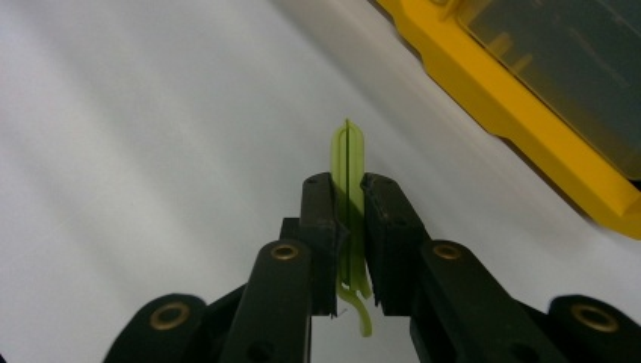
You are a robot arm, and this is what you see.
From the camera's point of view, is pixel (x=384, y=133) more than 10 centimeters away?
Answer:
yes
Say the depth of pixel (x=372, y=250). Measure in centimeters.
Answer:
~7.9 centimeters
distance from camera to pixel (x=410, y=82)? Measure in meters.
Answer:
~0.183 meters
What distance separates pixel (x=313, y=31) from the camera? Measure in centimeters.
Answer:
~18.8 centimeters
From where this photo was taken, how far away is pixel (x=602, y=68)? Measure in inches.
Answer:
~4.9 inches
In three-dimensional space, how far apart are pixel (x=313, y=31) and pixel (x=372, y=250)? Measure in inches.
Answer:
~5.9 inches
